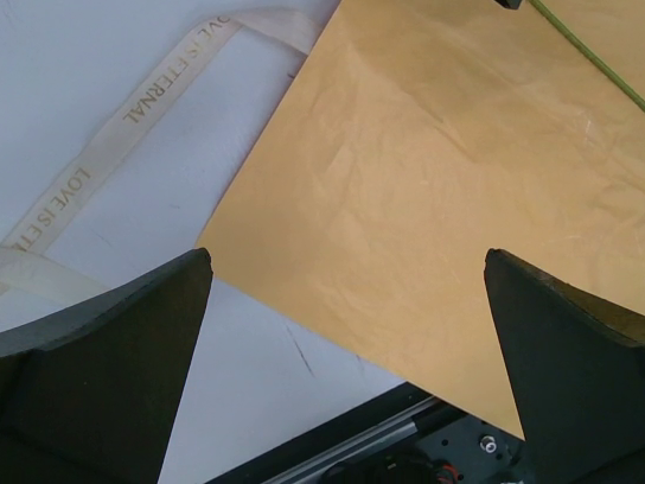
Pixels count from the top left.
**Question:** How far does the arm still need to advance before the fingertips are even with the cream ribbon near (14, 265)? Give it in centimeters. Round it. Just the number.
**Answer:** 9

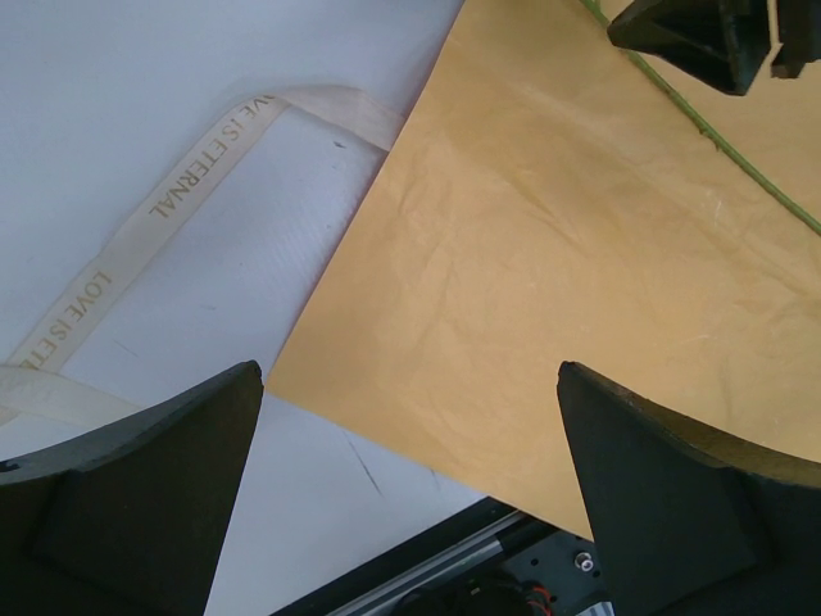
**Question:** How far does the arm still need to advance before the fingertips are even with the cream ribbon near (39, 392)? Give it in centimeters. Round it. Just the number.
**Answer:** 7

